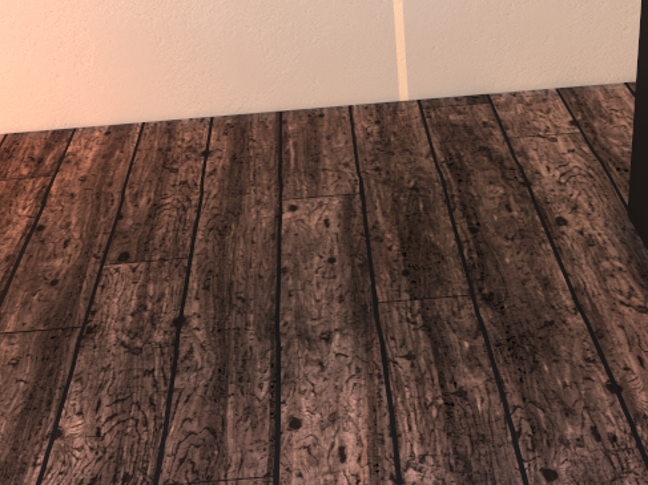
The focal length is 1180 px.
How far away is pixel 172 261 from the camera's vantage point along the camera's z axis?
283 centimetres

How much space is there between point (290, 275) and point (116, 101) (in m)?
1.23

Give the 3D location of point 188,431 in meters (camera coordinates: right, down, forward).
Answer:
(-0.25, 0.35, 2.18)

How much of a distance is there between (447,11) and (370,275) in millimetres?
1200

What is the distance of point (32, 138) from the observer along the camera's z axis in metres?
3.66

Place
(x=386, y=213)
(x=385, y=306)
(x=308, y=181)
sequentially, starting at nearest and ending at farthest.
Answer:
(x=385, y=306) → (x=386, y=213) → (x=308, y=181)

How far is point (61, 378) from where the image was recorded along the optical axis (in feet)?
7.84

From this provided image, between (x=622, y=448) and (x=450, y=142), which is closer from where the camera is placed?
(x=622, y=448)

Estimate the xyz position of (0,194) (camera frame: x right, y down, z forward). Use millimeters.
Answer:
(-887, -129, 3286)

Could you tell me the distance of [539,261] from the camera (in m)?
2.67

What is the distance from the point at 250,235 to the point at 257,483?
992mm

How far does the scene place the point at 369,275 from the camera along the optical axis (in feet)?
8.78

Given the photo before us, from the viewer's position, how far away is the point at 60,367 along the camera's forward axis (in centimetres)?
243

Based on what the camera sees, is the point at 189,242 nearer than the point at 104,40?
Yes

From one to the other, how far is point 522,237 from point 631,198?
0.90 ft

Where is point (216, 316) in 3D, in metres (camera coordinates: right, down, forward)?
(-0.23, 0.16, 2.56)

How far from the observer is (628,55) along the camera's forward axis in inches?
144

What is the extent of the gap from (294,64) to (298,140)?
292mm

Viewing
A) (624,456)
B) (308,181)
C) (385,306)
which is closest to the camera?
(624,456)

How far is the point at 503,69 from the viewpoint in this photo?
3.66 metres

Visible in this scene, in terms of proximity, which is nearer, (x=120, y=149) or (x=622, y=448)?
(x=622, y=448)

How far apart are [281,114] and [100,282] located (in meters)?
1.11

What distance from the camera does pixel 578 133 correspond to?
3343 millimetres
